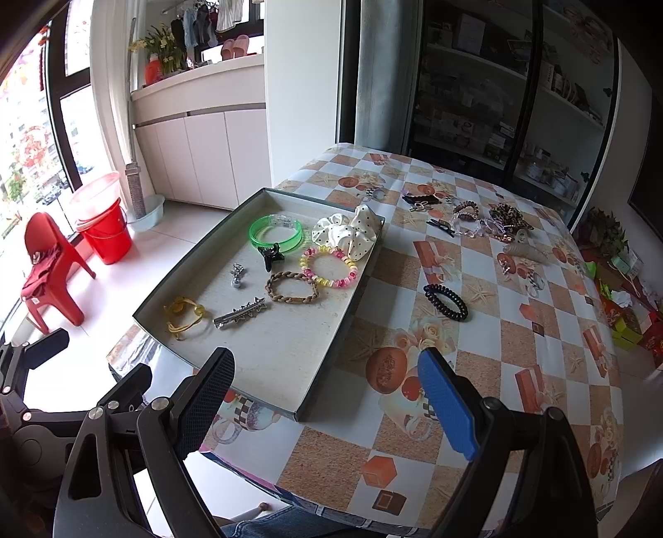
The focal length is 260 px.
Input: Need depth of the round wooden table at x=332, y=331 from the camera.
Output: The camera can't see the round wooden table from here.
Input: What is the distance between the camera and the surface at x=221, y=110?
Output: ~87.5 centimetres
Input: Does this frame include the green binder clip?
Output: No
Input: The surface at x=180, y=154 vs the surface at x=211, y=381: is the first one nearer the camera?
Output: No
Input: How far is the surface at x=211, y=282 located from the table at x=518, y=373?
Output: ~39.9 centimetres
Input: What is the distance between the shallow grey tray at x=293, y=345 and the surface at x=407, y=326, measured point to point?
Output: ~12.8 centimetres
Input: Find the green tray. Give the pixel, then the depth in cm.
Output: I'd need a view that shows the green tray, and this one doesn't.
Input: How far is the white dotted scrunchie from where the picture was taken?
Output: ~31.6 centimetres
